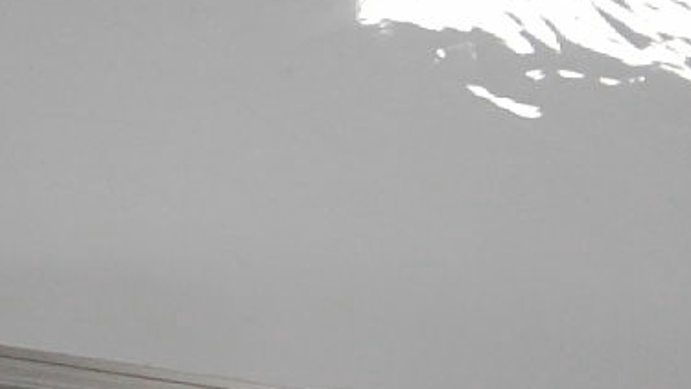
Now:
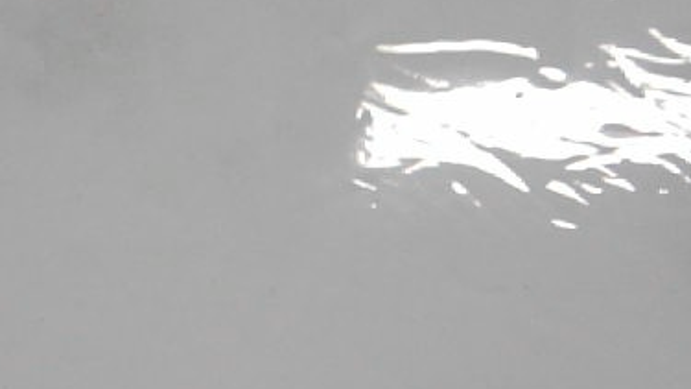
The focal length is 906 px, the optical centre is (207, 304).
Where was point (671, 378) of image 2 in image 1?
out of view
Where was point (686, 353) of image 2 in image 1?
out of view
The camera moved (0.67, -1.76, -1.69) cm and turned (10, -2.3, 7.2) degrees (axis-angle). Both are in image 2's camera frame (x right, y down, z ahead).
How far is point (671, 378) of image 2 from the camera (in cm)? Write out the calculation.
Match in image 1: out of view, so can't triangulate
Depth ~ 22.5 cm
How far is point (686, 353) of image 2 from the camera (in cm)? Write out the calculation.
Match in image 1: out of view, so can't triangulate
Depth ~ 22.7 cm
